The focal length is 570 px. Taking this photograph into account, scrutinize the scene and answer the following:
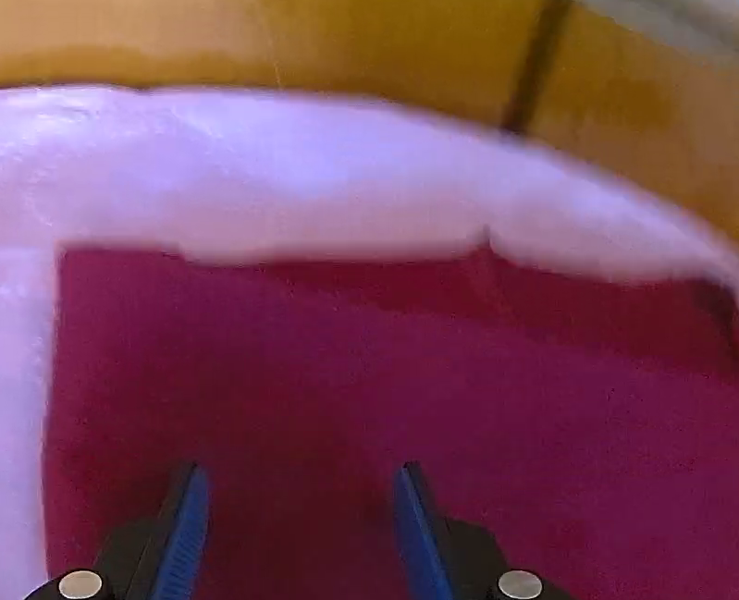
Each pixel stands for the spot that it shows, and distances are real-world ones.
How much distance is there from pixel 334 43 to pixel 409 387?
222 mm

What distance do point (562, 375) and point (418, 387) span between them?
0.052m

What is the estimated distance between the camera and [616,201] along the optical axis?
1.107ft

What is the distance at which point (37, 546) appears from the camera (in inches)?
4.62

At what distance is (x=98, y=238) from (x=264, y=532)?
0.451 feet

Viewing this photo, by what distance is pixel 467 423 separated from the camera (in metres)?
0.157

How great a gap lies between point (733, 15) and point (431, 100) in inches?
8.50

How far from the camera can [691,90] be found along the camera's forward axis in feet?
1.041

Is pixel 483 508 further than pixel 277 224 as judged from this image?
No

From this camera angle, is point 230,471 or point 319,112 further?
point 319,112

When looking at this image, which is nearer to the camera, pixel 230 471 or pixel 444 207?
pixel 230 471

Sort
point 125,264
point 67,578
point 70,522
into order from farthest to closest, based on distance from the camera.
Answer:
point 125,264, point 70,522, point 67,578

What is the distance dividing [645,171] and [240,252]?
11.26 inches

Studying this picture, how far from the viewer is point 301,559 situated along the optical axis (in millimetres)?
121

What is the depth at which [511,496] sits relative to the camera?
0.143m

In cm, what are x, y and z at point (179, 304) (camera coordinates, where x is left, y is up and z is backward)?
(5.4, -0.1, -15.8)

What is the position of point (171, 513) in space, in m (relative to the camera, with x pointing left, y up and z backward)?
(0.034, -0.037, -0.091)

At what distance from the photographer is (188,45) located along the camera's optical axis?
292mm

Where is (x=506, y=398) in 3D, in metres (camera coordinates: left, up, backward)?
(-0.041, -0.029, -0.166)

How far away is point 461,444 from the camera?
0.152 m

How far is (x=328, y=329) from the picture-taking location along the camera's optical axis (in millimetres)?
167

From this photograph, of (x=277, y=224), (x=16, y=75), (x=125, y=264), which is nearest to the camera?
(x=125, y=264)

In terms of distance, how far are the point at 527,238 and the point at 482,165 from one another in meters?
0.051
